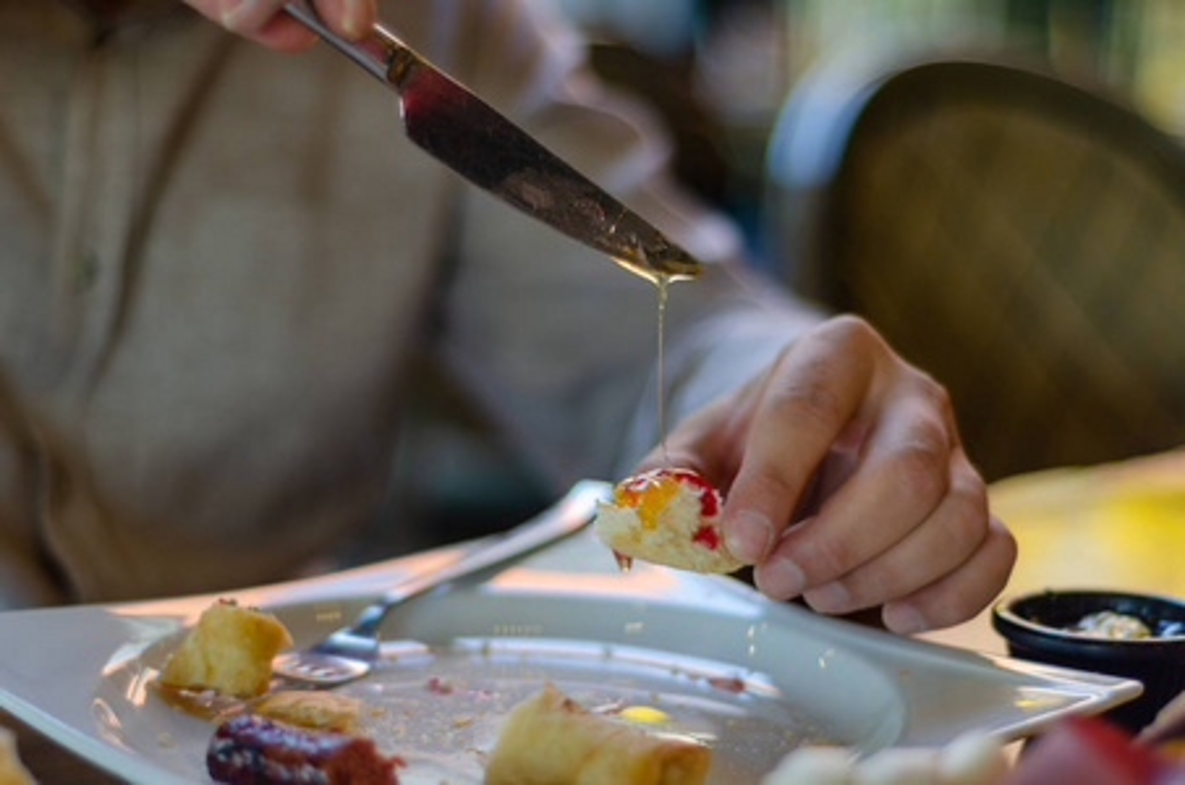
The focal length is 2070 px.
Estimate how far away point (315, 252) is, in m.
1.015
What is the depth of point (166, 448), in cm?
96.4
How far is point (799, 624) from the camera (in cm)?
70.1
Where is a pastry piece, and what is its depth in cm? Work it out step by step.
Location: (665, 522)
Edge pixels: (600, 503), (741, 563)
Size in pixels = sqrt((741 - 600)**2 + (563 - 503)**2) = 153 px
Real size ~ 5.1 cm
Distance = focal length * real size / size in pixels = 2070 * 5.1 / 153 = 69.0 cm
